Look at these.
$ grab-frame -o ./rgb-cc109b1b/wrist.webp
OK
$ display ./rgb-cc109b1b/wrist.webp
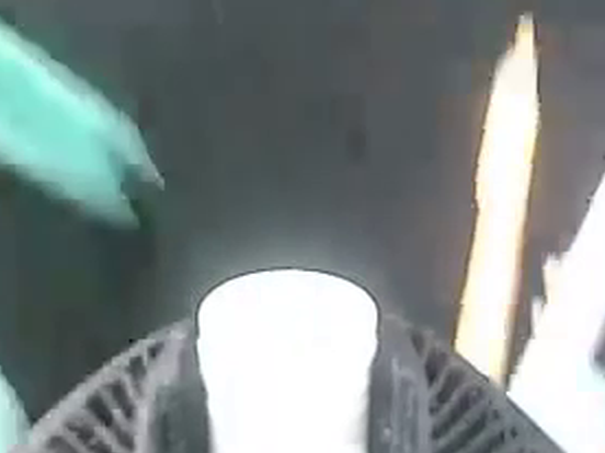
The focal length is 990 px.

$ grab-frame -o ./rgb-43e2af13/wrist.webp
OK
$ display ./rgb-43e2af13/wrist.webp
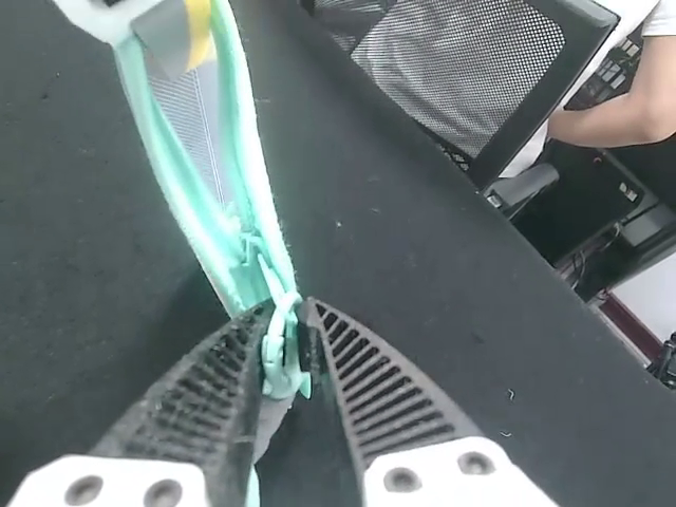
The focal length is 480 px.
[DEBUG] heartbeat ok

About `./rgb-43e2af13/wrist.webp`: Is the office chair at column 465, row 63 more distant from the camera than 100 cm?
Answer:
No.
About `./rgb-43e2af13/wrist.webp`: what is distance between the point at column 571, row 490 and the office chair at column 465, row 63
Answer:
About 48.7 cm.
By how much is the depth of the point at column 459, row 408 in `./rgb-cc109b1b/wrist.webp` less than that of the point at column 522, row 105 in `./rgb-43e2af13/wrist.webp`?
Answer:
46.1 cm.
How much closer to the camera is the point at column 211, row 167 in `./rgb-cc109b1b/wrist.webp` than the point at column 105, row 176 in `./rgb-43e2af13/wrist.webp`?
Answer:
5.8 cm.
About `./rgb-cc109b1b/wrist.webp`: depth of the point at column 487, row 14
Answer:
About 31.3 cm.
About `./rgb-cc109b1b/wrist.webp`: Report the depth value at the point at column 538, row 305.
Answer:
About 28.8 cm.
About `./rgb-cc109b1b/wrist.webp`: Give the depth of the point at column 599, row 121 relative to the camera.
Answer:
About 30.8 cm.
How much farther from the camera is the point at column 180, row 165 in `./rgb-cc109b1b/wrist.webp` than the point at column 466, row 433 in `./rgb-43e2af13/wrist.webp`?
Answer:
20.1 cm.
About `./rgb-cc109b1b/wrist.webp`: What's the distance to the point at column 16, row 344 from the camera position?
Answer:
About 26.5 cm.
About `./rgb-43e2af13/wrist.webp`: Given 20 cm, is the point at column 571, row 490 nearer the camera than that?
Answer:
No.
